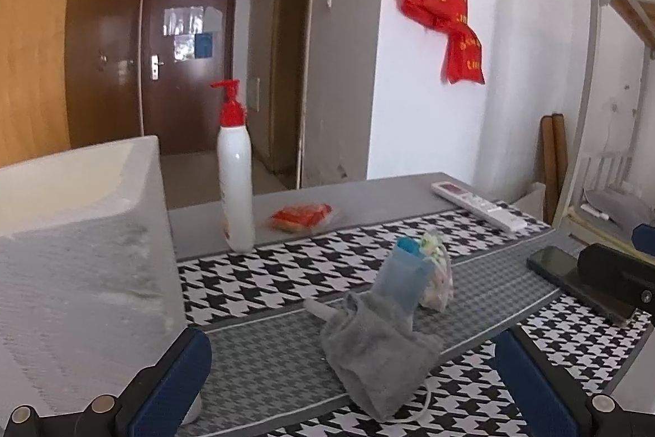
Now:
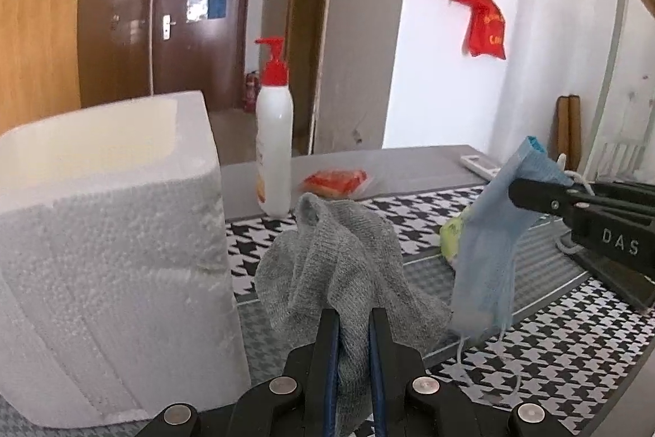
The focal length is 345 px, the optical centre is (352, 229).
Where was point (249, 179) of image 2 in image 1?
[215, 217]
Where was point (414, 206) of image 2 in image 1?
[378, 236]
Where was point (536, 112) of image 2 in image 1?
[520, 134]
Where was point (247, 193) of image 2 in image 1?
[214, 230]
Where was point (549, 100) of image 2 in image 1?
[531, 121]
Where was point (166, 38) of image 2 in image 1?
[154, 78]
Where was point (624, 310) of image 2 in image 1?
[599, 325]
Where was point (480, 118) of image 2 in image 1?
[462, 145]
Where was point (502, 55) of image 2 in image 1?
[480, 79]
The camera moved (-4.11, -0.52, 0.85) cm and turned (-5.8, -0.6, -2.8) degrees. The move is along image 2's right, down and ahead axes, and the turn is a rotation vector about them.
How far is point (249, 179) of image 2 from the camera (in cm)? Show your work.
Match in image 1: (215, 217)
Lens distortion: too large to triangulate
Estimated depth ≈ 46.4 cm
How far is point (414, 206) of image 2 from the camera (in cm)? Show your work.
Match in image 1: (378, 236)
Lens distortion: small
Without the rotation = (378, 236) rotated by (5.8, 0.6, 2.8) degrees = (382, 202)
Parallax in x = 382 − 414 = -32 px
Pixels from centre = 382 − 352 = 30 px
Depth = (focal length × move right − pixels from centre × move ahead) ÷ parallax = (345 × (-4.11) − 30 × 0.85) ÷ (-32) = (-1417.95 − 25.5) ÷ (-32) = -1443.45 ÷ (-32) = 45.1 cm
